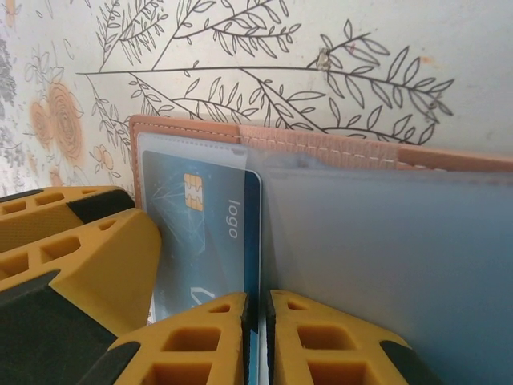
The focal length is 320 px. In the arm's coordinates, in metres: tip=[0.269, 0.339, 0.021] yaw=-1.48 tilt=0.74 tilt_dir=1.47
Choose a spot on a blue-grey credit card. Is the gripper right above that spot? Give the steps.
Blue-grey credit card: pixel (203, 204)
Spot straight below the gripper: (259, 307)
Gap right in the picture ≈ -0.022 m
Gap up in the picture ≈ 0.027 m
Picture right, in the arm's axes = (cos(yaw), sin(yaw)) = (cos(-1.48), sin(-1.48)) = (0.091, -0.996)
Picture up, in the arm's axes = (-sin(yaw), cos(yaw)) = (0.996, 0.091)
Move = gap right · picture right + gap up · picture up = -0.022 · (0.091, -0.996) + 0.027 · (0.996, 0.091) = (0.025, 0.024) m
New position = tip + move = (0.269, 0.339) + (0.025, 0.024) = (0.294, 0.363) m
Distance to move = √(0.025² + 0.024²) = 0.035 m
Lined up (within 0.02 m)? 0.035 ≥ 0.02, so no
